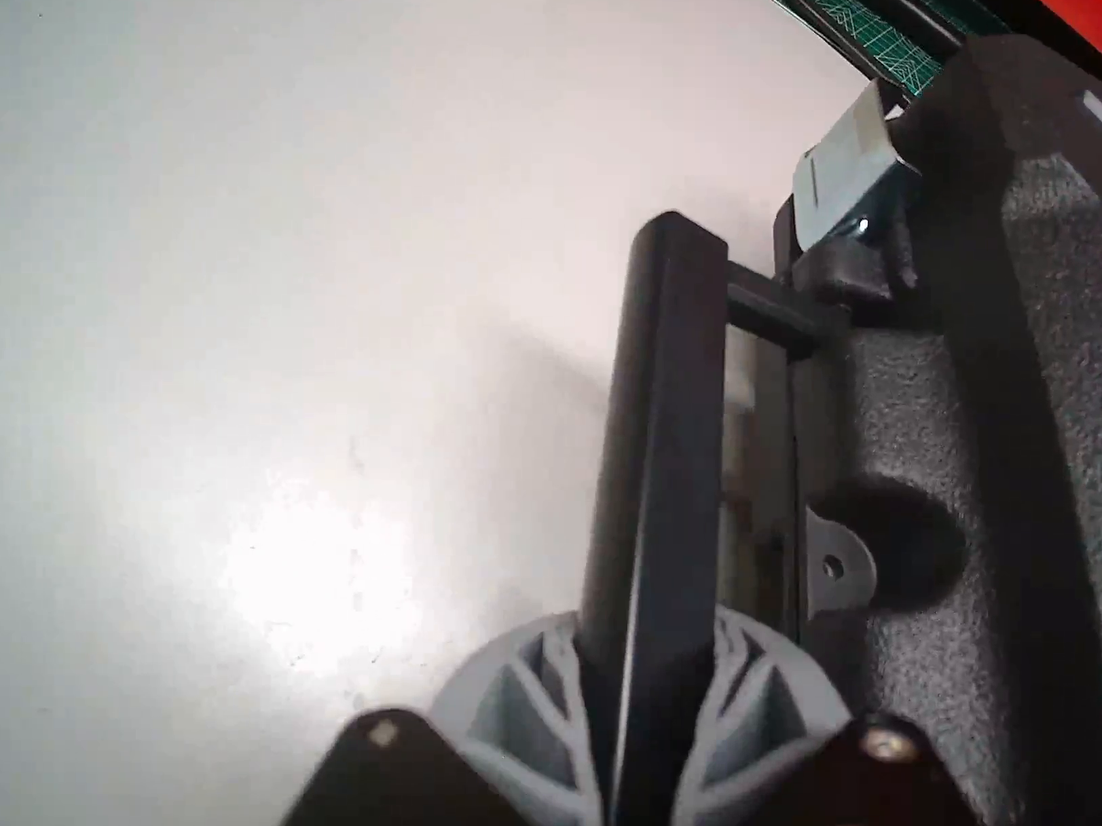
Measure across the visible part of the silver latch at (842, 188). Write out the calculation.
True span ≈ 3.4 cm
Edge pixels: (796, 238), (891, 137)
Span in the image = sqrt((891 - 796)^2 + (238 - 137)^2) = 139 px
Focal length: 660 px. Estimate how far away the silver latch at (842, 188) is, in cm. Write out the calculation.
Depth = focal length * true span / span in the image = 660 * 3.4 / 139 = 16.1 cm
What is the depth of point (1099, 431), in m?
0.104
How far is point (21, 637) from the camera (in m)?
0.114
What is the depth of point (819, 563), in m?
0.122
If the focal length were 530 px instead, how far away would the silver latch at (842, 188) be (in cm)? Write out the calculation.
Depth = focal length * true span / span in the image = 530 * 3.4 / 139 = 13.0 cm
